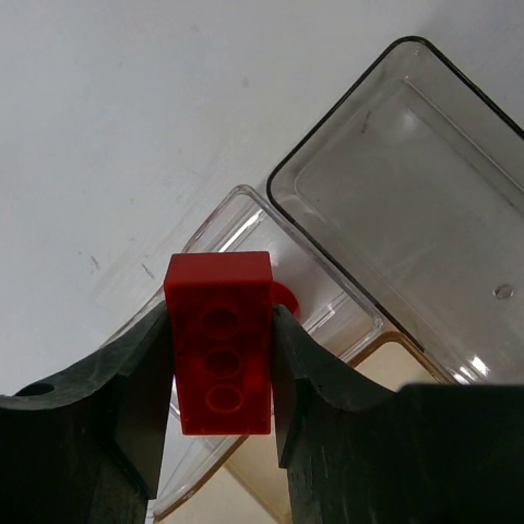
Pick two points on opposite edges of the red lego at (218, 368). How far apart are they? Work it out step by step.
True size ≈ 6.4 cm
Opposite edges: (218, 253), (218, 433)
Size in the image = 433 − 253 = 180 px
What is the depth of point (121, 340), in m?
0.108
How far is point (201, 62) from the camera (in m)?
0.228
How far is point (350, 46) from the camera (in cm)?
20.5
